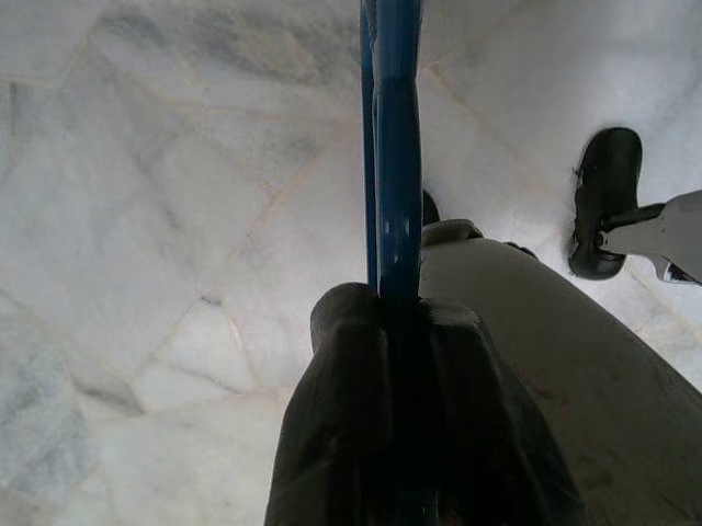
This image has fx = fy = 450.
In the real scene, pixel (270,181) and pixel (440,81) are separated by 0.25 m, point to point.
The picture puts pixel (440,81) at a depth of 0.54 m.
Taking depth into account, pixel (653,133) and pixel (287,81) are 0.46 m apart.
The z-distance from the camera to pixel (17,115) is 0.61 m.
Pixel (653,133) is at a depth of 0.54 m.
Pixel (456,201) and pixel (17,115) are 0.61 m apart.
